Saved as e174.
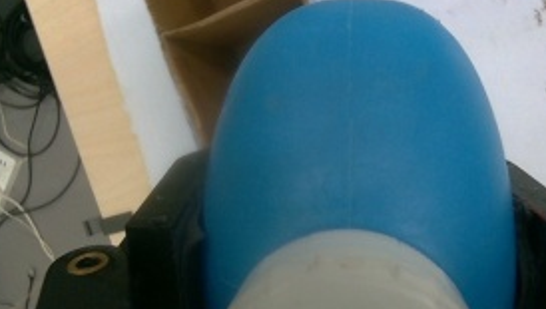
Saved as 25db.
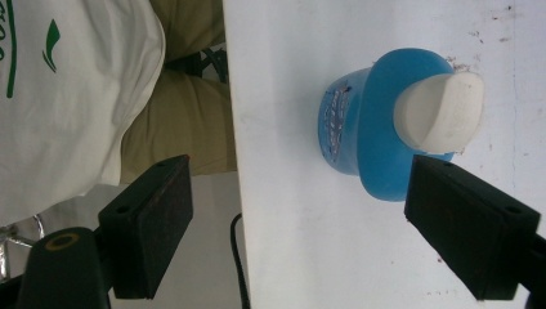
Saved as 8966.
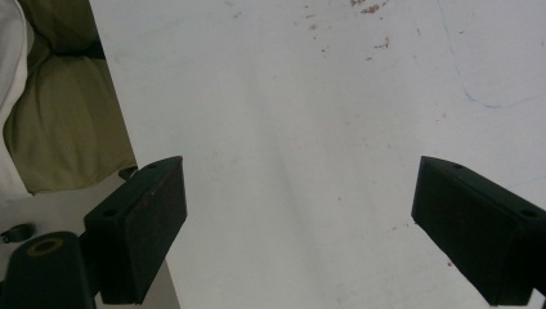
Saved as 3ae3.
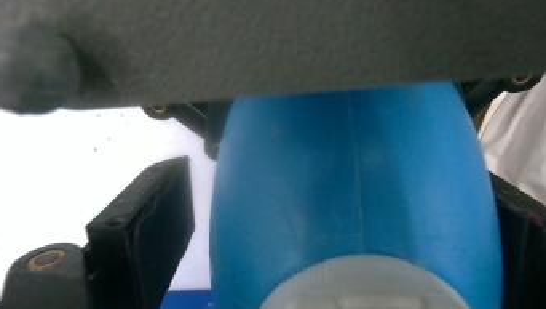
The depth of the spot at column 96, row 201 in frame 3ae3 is 33.3 cm.
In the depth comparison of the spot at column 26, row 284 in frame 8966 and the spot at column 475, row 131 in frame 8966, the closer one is the spot at column 26, row 284 in frame 8966.
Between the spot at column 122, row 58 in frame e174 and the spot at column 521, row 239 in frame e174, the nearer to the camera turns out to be the spot at column 521, row 239 in frame e174.
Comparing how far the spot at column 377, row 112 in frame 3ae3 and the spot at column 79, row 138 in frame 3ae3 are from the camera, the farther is the spot at column 79, row 138 in frame 3ae3.
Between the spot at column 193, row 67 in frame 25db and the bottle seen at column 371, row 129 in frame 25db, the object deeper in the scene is the spot at column 193, row 67 in frame 25db.
